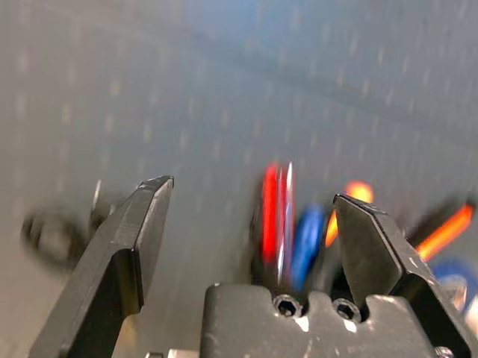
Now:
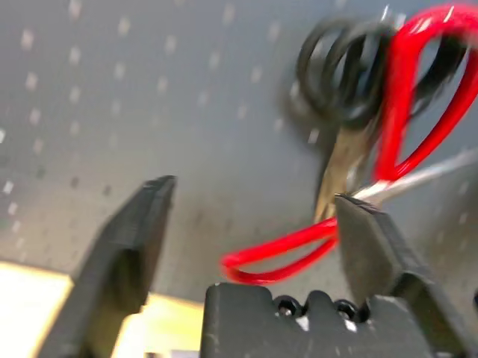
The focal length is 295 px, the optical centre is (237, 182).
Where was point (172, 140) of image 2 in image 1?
out of view
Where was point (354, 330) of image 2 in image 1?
on the gripper
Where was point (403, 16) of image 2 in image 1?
hidden
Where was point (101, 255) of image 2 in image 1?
on the gripper
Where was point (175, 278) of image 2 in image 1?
out of view
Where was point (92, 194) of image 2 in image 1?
out of view
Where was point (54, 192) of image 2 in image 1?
out of view
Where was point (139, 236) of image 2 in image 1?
on the gripper
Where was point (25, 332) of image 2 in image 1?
out of view
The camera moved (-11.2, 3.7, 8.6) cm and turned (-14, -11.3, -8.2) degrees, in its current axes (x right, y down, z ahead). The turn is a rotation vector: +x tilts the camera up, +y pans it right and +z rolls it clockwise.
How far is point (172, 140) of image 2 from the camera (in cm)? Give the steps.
Same point in image 1: out of view, so can't triangulate
Depth by eye ≈ 18.7 cm
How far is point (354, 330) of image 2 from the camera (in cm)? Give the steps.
Same point in image 1: it moves with the camera, so can't triangulate
Depth by eye ≈ 5.9 cm
